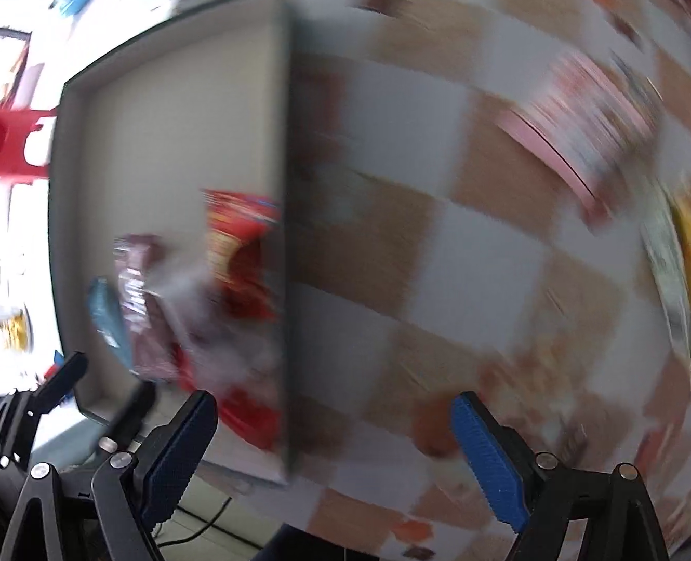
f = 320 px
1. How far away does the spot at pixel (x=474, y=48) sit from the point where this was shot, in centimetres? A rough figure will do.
approx. 13 centimetres
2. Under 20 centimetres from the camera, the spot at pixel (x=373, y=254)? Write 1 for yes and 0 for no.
1
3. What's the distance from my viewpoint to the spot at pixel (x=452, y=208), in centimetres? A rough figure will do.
approx. 15 centimetres
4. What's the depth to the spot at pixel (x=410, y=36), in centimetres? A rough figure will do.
approx. 14 centimetres
